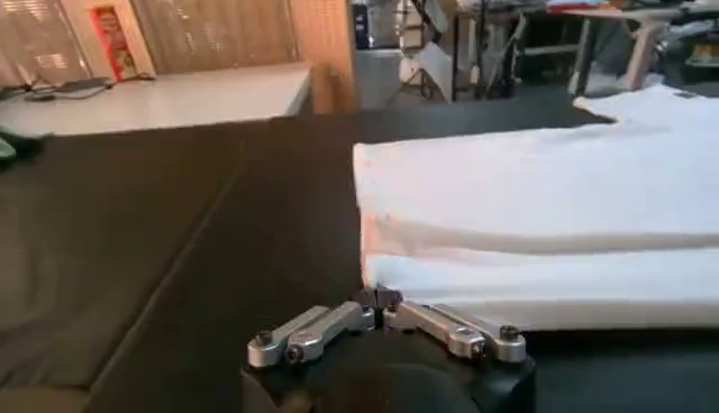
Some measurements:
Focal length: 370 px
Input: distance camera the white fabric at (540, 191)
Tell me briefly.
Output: Maybe 0.37 meters.
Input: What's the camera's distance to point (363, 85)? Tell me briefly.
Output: The camera is 4.34 meters from point (363, 85).
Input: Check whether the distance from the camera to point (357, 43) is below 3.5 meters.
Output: No
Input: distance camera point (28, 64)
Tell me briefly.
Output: It's roughly 1.33 meters from the lens.
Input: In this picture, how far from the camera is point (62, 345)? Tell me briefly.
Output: I'd estimate 0.26 meters.
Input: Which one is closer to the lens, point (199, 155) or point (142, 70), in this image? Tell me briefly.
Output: Point (199, 155) is closest.
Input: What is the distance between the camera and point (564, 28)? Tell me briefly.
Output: It's about 3.60 meters away.
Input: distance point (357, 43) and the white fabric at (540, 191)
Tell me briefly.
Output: About 6.98 meters, straight-line.
